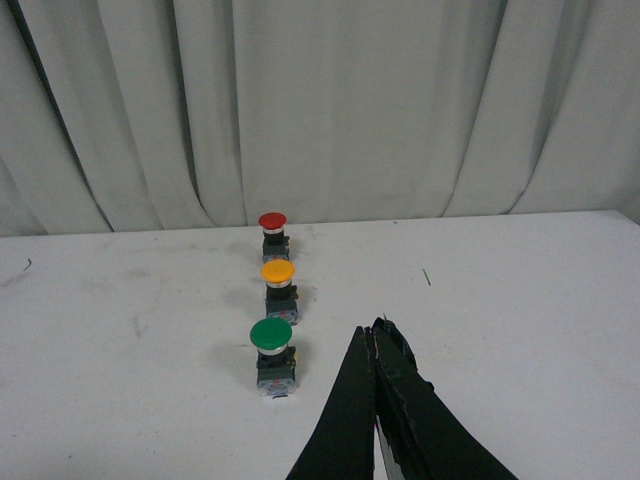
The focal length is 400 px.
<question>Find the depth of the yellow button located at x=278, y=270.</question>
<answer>Close to 437 mm.</answer>
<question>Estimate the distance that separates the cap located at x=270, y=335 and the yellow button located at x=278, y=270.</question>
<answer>I get 98 mm.</answer>
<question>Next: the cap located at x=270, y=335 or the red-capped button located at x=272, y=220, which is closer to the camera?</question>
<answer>Closer: the cap</answer>
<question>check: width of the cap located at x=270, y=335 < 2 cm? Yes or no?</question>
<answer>no</answer>
